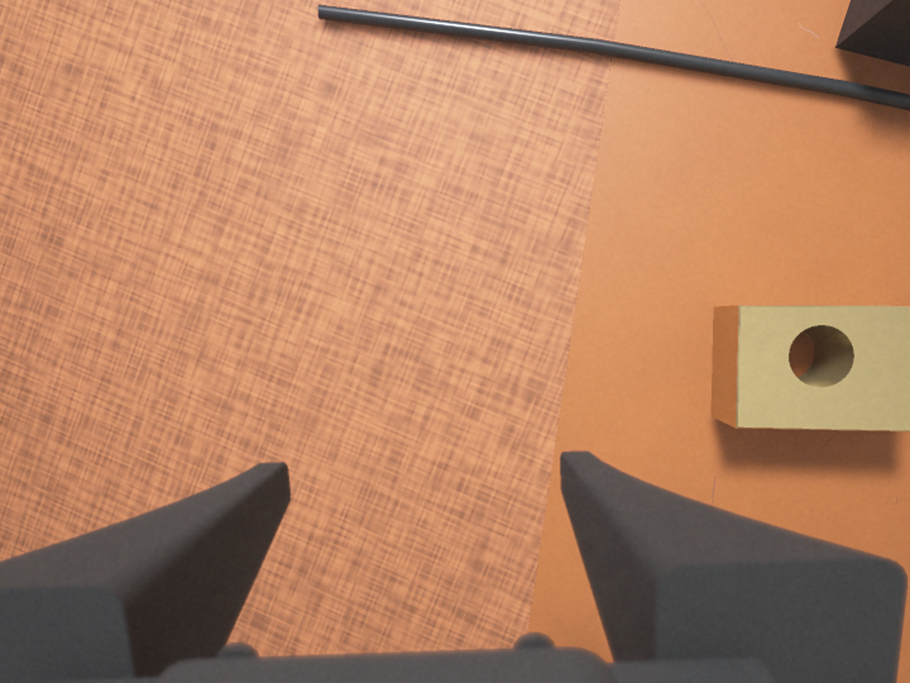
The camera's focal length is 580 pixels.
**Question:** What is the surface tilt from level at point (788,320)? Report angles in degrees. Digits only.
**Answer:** 0

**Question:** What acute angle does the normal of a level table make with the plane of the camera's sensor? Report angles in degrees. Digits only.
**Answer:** 85

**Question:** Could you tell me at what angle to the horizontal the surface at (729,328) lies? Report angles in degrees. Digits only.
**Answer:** 90

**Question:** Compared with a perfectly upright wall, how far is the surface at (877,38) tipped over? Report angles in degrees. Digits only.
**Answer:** 0

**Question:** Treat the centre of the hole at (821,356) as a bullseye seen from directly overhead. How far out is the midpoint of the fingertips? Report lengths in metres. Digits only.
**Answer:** 0.137

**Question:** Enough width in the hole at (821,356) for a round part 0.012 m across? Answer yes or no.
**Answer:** yes

